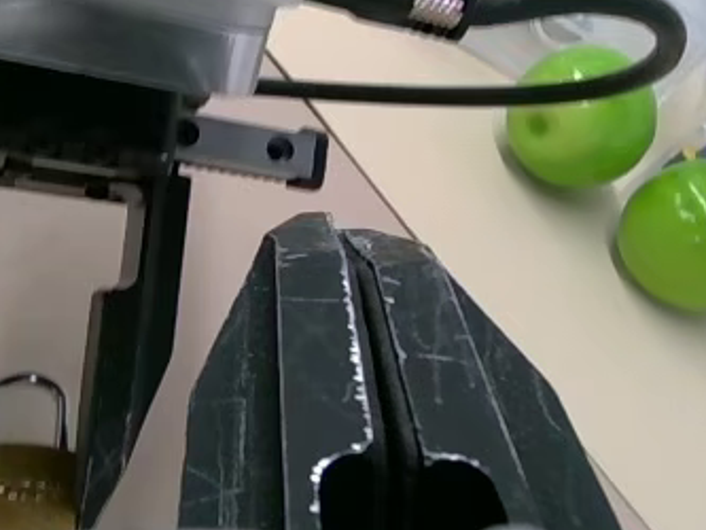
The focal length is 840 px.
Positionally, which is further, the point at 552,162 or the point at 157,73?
the point at 552,162

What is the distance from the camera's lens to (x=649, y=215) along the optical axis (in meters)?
0.430

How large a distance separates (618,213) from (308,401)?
44.5 cm

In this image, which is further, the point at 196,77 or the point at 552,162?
the point at 552,162

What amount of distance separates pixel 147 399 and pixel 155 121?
0.056 meters

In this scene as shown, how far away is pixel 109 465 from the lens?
16.3 centimetres

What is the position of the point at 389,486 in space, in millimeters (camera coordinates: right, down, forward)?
(3, 16, 64)

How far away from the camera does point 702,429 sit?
0.404 m

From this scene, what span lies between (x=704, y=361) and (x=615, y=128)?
0.413ft

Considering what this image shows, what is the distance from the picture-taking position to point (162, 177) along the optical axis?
167 mm

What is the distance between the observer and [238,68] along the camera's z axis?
0.402ft

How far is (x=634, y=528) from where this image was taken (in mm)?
348

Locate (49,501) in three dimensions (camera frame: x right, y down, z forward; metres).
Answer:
(-0.059, 0.046, 0.162)

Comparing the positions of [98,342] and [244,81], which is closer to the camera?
[244,81]

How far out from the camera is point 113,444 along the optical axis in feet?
0.535

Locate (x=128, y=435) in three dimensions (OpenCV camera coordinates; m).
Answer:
(-0.045, 0.034, 0.164)

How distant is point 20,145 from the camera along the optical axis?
0.152 meters

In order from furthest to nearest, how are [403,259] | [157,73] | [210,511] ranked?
1. [157,73]
2. [403,259]
3. [210,511]

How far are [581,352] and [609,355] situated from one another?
0.058 feet

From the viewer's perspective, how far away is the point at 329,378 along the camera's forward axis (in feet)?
0.218

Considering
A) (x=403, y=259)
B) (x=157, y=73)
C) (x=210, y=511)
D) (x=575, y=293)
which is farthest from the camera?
(x=575, y=293)

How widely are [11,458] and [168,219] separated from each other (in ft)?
0.189

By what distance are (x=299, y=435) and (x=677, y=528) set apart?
338 mm
